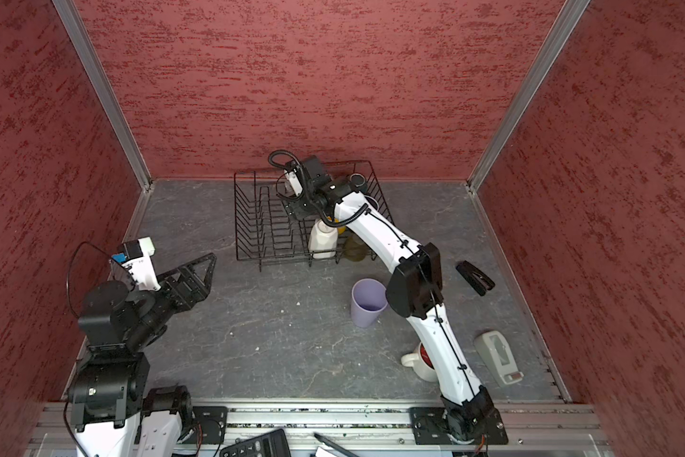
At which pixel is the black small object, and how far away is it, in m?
(481, 284), 0.966 m
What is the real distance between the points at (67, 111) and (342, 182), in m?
0.701
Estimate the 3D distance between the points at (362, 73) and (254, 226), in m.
0.545
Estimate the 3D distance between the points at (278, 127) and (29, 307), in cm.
78.5
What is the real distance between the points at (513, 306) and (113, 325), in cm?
98.2
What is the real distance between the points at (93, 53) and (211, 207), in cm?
53.7
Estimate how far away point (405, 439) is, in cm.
74.3
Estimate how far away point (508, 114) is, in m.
1.046
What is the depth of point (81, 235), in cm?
90.4
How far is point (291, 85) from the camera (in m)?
0.983
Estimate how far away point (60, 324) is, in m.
0.823
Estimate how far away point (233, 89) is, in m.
0.986
